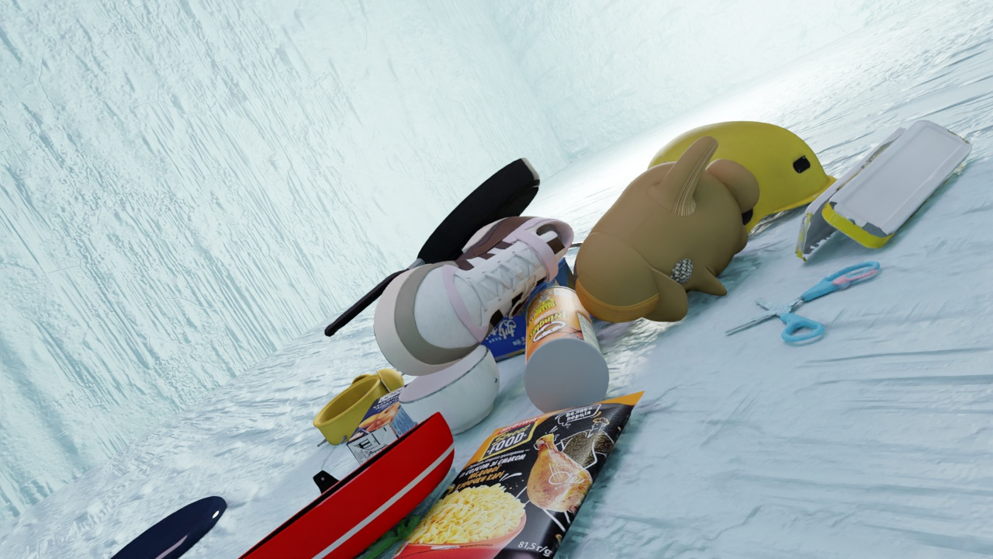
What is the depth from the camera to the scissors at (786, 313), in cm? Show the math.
Edge pixels: (727, 330), (873, 277)
Physical size parallel to the image plane ≈ 12.8 cm
Apparent size = √((873 - 727)² + (330 - 277)²) = 155 px
Focal length ≈ 710 px
Distance = focal length × physical size / apparent size = 710 × 12.8 / 155 = 58.6 cm
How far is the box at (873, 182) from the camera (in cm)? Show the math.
Edge pixels: (804, 260), (950, 131)
Physical size parallel to the image plane ≈ 18.9 cm
Apparent size = √((950 - 804)² + (260 - 131)²) = 195 px
Distance = focal length × physical size / apparent size = 710 × 18.9 / 195 = 68.8 cm
